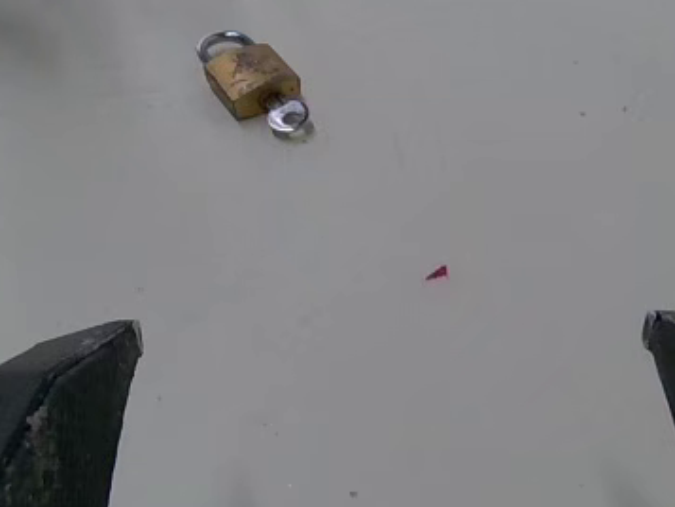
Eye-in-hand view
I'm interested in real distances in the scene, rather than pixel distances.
the point at column 367, row 320 ↔ the point at column 360, row 176 distance: 53 millimeters
the point at column 51, row 392 observed depth: 74 millimeters
sensor-to-point at column 360, row 176 distance: 219 millimeters
the point at column 36, row 135 z distance from camera: 237 millimeters
the point at column 51, row 392 to the point at column 36, row 135 dist: 184 millimeters
distance from the point at column 46, row 171 to the point at column 140, row 161: 29 millimeters
lens-to-point at column 432, row 364 distance: 174 millimeters
the point at column 140, row 161 z distance from camera: 226 millimeters
